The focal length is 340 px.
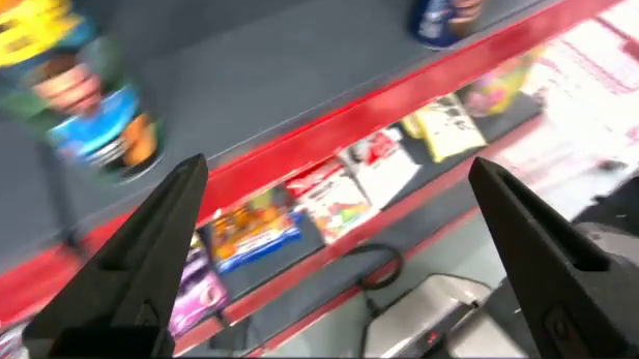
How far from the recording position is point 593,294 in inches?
2.89

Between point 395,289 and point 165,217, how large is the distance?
1.083 metres

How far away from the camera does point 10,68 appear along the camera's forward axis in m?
0.163

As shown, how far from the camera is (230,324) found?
0.616 meters

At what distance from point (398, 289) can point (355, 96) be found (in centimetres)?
91.2

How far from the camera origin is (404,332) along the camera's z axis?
89.7cm

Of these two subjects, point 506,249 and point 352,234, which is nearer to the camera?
point 506,249

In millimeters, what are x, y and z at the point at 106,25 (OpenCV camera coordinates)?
(-223, -161, 351)

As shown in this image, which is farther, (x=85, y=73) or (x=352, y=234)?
(x=352, y=234)

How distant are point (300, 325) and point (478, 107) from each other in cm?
75.4

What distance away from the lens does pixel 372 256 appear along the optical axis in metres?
1.048

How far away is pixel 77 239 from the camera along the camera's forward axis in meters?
0.239

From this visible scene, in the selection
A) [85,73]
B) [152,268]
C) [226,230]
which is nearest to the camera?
[152,268]

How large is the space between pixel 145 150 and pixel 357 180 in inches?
19.29

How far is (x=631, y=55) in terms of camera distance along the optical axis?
0.665 meters

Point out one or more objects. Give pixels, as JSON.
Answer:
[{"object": "dark cable", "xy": [383, 262]}]

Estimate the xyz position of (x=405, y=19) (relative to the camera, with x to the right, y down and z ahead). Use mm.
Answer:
(88, -165, 351)

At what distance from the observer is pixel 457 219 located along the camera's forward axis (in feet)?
3.690
